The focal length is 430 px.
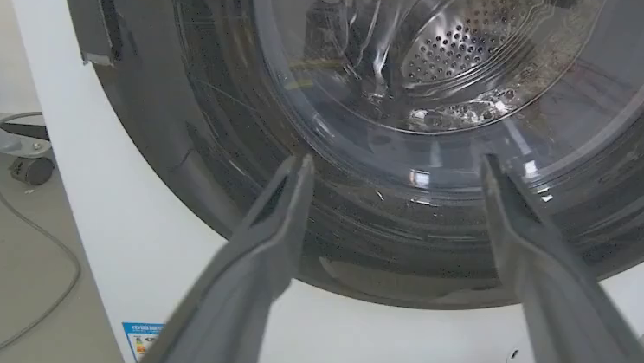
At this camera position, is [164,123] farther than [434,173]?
No

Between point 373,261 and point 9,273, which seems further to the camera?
point 9,273

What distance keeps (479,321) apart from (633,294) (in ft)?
0.574

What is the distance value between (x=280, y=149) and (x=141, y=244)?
16.9cm

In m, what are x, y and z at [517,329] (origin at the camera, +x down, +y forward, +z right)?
(0.170, 0.465, 0.219)

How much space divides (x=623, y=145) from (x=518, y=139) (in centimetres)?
8.8

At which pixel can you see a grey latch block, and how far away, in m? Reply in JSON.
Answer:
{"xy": [86, 9], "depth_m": 0.254}

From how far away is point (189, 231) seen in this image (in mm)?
402

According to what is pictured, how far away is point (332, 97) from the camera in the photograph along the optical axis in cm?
34.9

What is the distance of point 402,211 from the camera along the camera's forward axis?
35.9cm

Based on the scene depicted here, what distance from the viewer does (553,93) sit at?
1.120 feet

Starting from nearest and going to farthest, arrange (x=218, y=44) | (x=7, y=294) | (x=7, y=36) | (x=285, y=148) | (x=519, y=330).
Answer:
1. (x=218, y=44)
2. (x=285, y=148)
3. (x=519, y=330)
4. (x=7, y=294)
5. (x=7, y=36)

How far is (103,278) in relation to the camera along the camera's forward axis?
1.461 ft

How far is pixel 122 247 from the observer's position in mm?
418

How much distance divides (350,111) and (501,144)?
141 millimetres

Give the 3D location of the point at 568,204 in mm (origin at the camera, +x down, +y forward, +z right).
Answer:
(22, 335, 208)

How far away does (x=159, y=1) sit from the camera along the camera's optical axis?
260mm

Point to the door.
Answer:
[460,16]

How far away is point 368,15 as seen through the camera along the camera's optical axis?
12.72 inches
